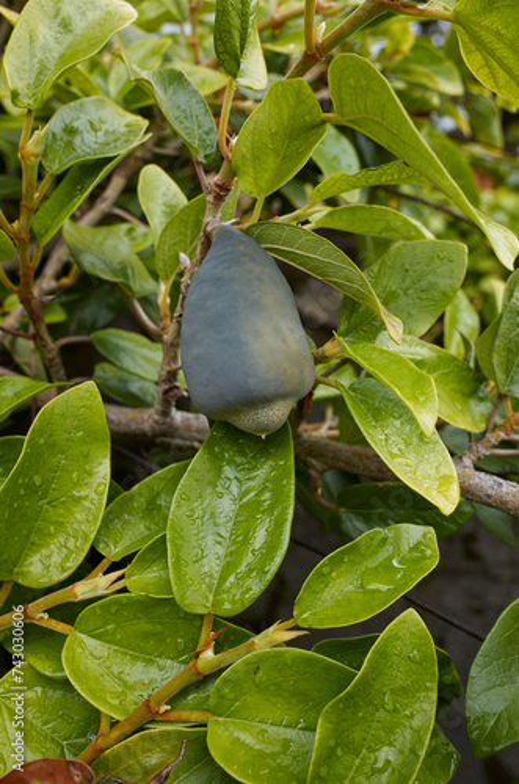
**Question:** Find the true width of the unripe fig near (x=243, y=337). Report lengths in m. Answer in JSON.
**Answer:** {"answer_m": 0.036}

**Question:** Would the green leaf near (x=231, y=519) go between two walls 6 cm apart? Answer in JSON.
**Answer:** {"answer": true}

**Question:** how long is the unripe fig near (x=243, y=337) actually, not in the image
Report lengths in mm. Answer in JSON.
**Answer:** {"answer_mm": 62}

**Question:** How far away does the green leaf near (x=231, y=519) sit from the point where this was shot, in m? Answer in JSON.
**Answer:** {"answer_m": 0.301}

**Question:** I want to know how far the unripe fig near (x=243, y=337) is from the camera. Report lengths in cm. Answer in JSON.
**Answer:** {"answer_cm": 27.1}

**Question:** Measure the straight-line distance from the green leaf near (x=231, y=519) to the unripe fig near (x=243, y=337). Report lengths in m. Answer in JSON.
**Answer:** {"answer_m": 0.064}

